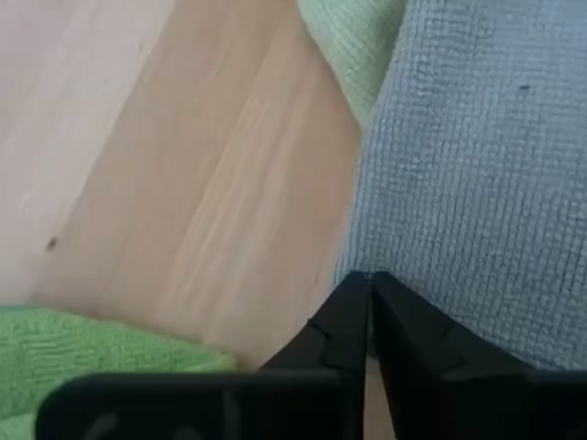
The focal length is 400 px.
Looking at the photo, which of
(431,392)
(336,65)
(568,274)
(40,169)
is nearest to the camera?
(431,392)

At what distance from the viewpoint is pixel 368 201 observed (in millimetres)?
110

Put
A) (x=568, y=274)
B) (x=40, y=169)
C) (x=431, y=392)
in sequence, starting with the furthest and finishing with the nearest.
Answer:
(x=40, y=169), (x=568, y=274), (x=431, y=392)

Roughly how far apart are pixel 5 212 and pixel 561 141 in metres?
0.191

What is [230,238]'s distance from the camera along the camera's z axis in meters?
0.129

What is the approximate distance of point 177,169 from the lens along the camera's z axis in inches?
5.59

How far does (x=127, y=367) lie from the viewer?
117 millimetres

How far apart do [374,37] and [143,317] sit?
0.116 metres

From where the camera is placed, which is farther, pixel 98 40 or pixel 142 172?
pixel 98 40

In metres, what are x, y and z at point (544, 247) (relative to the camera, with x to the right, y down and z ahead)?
(0.065, 0.007, 0.096)

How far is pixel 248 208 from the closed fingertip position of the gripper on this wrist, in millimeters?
48

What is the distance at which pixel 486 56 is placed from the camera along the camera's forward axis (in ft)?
0.362

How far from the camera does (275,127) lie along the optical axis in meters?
0.135

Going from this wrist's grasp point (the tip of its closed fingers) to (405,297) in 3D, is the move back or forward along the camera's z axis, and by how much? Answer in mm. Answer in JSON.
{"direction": "back", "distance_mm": 22}

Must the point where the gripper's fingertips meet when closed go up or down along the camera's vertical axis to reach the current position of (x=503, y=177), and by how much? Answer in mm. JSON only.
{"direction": "up", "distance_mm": 31}

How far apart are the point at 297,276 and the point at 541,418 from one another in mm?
88

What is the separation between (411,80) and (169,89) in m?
0.090

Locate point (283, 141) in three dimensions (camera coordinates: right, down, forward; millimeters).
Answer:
(-3, -26, 133)

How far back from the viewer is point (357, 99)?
4.85 inches

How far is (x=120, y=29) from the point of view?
0.167 meters

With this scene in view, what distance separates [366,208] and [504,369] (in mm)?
61

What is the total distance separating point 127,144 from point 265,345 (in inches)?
3.52

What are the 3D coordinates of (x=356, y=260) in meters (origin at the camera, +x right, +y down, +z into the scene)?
(0.018, 0.011, 0.109)

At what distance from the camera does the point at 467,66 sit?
0.363 feet

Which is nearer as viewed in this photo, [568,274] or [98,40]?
[568,274]

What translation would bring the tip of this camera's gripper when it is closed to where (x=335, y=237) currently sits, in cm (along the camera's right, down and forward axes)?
(-0.8, -1.5, 1.1)

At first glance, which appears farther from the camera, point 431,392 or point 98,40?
point 98,40
